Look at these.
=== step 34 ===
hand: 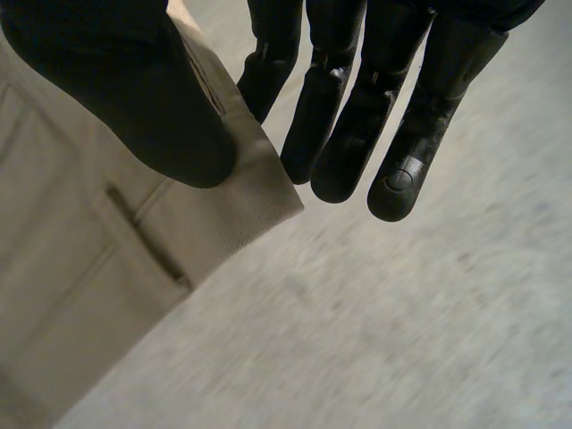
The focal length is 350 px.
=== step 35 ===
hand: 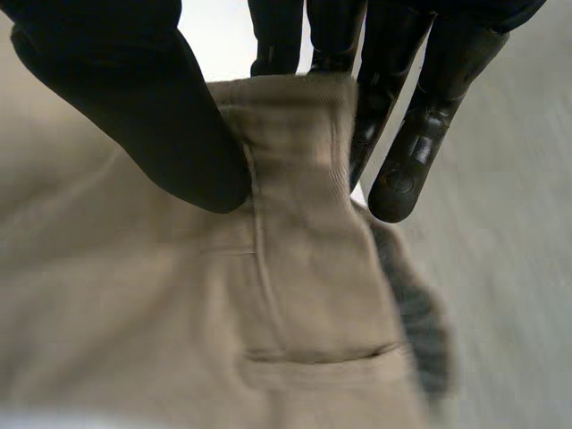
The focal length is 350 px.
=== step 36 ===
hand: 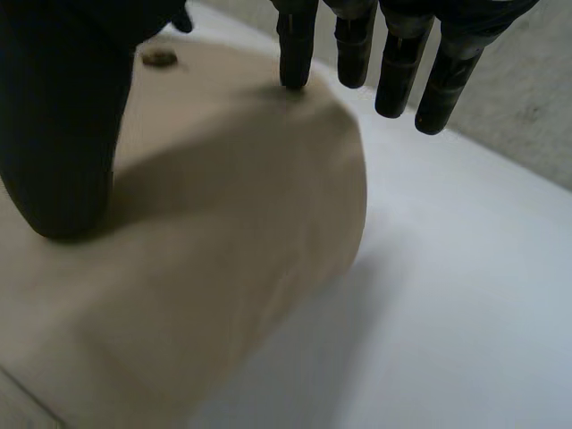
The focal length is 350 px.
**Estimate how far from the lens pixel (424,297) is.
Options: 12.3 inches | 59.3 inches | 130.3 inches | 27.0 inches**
12.3 inches

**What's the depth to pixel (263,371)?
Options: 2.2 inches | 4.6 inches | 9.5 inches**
9.5 inches

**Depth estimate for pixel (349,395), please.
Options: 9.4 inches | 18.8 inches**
9.4 inches

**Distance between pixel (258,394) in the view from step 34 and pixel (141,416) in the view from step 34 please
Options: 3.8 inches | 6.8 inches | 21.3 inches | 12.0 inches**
6.8 inches

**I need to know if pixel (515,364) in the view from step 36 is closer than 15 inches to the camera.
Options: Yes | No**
Yes

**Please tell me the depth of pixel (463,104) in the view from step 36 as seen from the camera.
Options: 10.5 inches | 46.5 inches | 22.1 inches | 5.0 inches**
22.1 inches

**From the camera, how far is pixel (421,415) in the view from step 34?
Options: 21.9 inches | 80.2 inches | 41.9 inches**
21.9 inches

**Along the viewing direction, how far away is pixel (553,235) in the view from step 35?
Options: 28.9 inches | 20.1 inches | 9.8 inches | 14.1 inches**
20.1 inches

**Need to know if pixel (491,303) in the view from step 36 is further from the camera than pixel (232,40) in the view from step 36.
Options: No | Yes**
No

